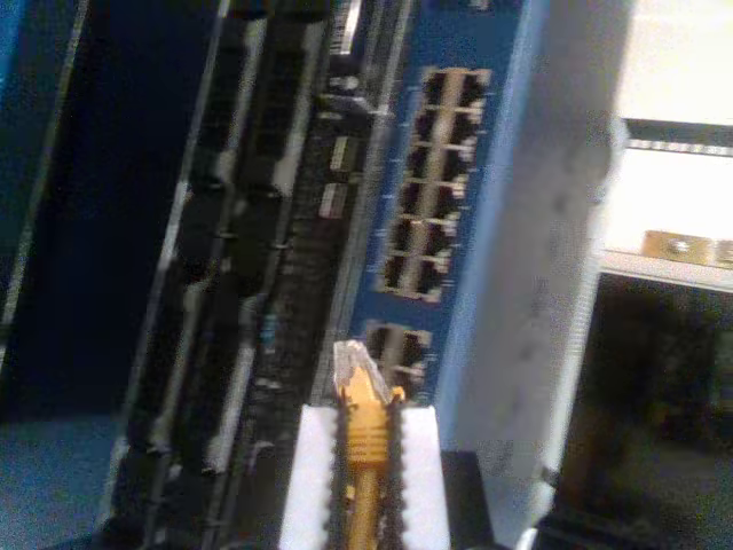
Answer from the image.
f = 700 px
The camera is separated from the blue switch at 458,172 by 25 cm.
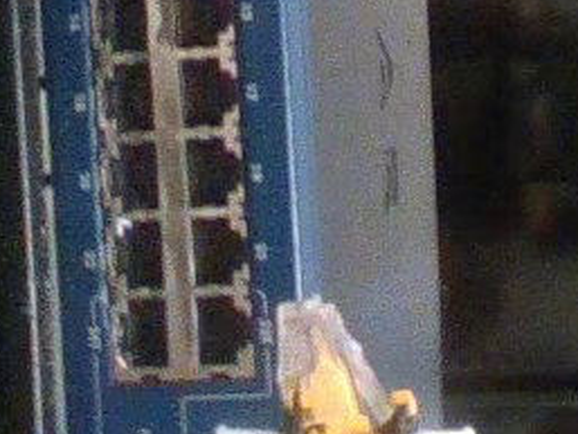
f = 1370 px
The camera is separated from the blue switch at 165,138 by 24 cm.
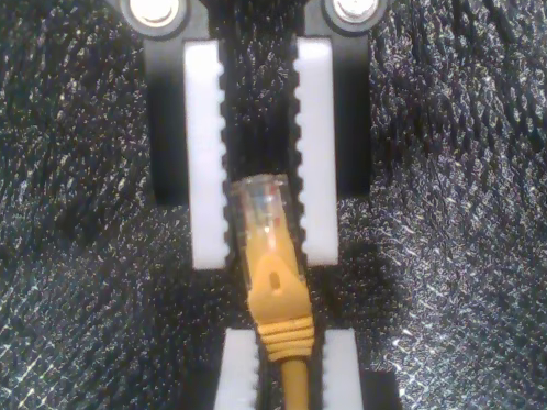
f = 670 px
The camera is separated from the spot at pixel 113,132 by 38 cm.
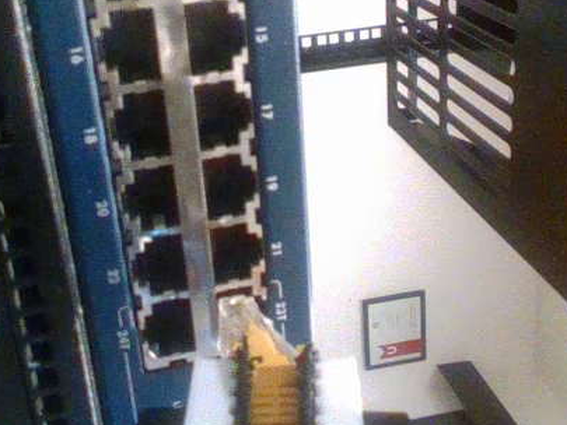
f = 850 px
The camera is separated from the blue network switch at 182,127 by 15 cm.
